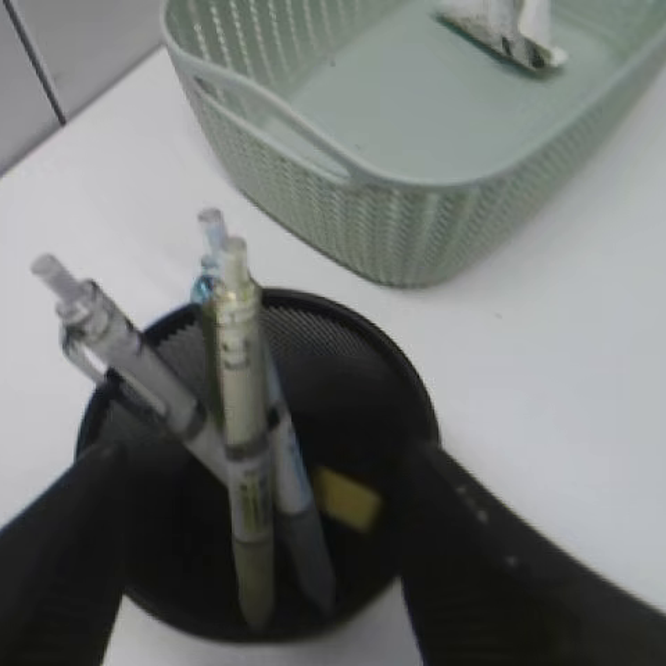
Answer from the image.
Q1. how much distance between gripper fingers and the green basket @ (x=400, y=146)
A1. My estimate: 24.8 centimeters.

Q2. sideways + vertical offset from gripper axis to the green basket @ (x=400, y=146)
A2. Move 6.9 centimeters right and 3.0 centimeters up.

